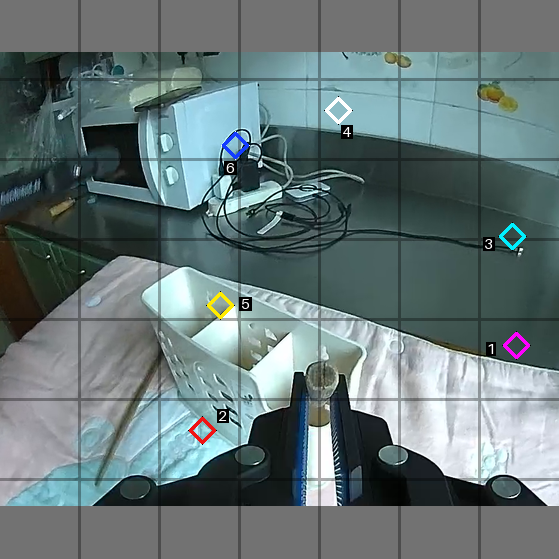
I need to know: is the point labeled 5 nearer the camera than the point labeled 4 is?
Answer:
yep
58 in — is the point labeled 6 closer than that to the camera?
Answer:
yep
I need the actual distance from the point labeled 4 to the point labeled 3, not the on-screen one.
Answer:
20.7 in
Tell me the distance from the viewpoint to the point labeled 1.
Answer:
17.0 in
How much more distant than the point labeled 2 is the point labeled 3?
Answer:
12.3 in
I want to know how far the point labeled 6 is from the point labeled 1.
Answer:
28.8 in
